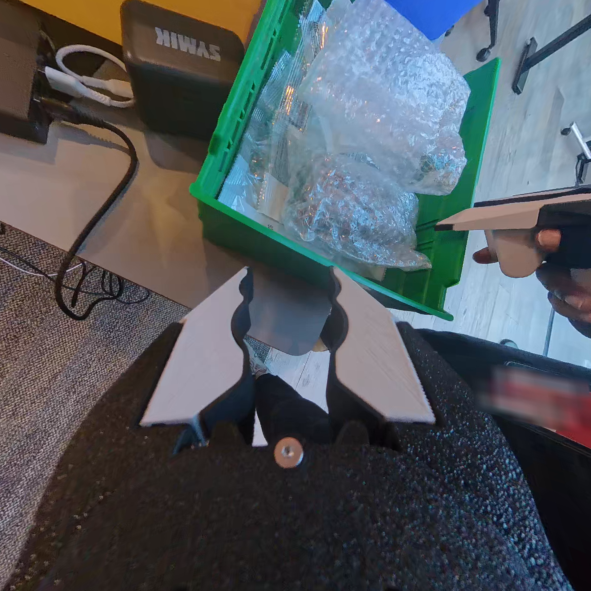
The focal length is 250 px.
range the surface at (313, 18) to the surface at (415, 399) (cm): 26
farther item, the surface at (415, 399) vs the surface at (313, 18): surface at (313, 18)
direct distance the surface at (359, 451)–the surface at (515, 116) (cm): 281
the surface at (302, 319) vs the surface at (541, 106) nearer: surface at (302, 319)
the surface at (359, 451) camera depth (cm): 5
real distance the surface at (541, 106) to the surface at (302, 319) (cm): 317
